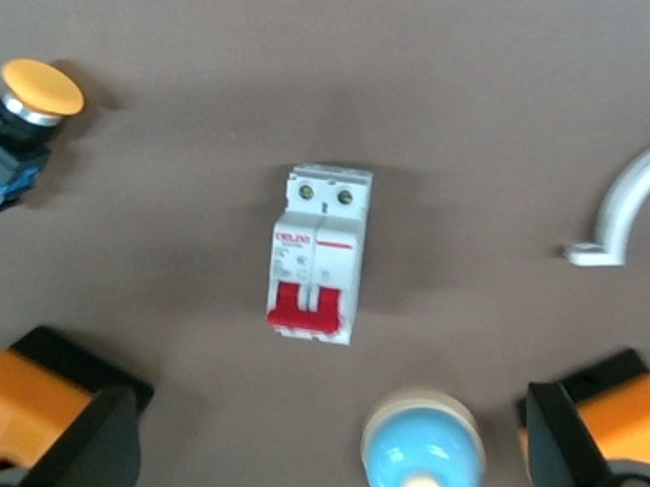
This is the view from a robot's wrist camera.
- Does nudging the blue dome on its right side, as the camera sees it, move it farther or closer, relative to the breaker?
A) farther
B) closer
- B)
- Excluding the object nearer the left edge of the view, which one remains, the blue dome or the breaker?
A) the blue dome
B) the breaker
- A)
- If a horizontal line sweeps down the photo from its top edge, which would it touch first, the blue dome or the breaker?
A) the breaker
B) the blue dome
- A)
